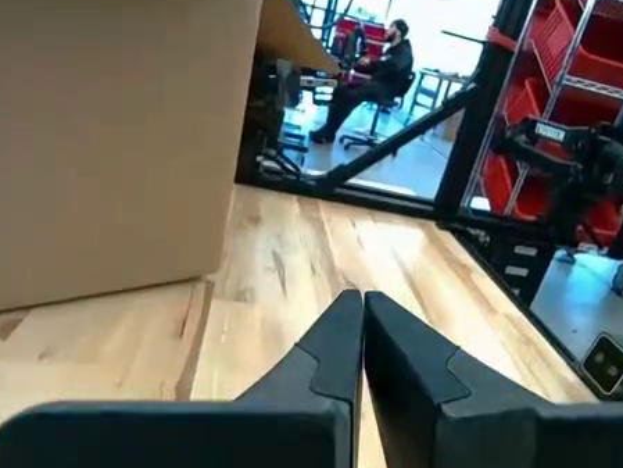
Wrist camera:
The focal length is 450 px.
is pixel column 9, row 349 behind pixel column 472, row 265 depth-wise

No.

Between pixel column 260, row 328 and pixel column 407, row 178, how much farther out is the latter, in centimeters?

56.2 cm.

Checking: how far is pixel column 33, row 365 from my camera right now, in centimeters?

29.4 cm.

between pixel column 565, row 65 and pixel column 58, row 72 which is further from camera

Pixel column 565, row 65.

